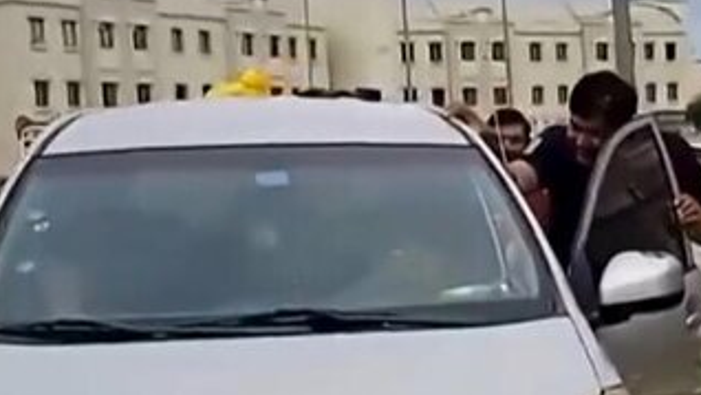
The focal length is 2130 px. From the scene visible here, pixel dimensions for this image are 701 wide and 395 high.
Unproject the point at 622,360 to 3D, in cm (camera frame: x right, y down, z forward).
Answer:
(80, 48, 622)

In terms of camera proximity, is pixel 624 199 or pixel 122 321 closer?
pixel 122 321

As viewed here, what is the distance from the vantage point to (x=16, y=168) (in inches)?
238

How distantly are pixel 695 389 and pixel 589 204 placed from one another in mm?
742

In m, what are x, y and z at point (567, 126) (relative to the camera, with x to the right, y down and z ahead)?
(0.83, -0.27, 8.12)

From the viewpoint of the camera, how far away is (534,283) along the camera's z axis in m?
5.33

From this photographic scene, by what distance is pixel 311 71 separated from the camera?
78136 mm

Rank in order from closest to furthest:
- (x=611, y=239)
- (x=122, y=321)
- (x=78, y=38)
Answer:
(x=122, y=321) < (x=611, y=239) < (x=78, y=38)

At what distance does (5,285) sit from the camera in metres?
5.33

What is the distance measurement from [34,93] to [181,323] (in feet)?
216

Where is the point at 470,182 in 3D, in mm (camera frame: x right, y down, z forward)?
(329, -42, 5826)

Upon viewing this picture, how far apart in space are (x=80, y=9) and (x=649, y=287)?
2676 inches

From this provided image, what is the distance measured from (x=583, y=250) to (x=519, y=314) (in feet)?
5.33

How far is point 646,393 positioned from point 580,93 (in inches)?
72.2

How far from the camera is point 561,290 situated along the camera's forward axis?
531 centimetres

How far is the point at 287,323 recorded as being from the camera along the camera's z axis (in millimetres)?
5074

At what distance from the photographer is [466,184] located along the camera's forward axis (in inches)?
229

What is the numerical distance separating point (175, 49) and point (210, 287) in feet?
238

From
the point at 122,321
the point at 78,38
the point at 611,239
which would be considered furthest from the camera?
the point at 78,38

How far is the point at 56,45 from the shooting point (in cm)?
7158

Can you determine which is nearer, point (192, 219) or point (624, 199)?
point (192, 219)

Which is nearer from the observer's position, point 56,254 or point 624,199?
point 56,254

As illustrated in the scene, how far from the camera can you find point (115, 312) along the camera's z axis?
17.0 feet
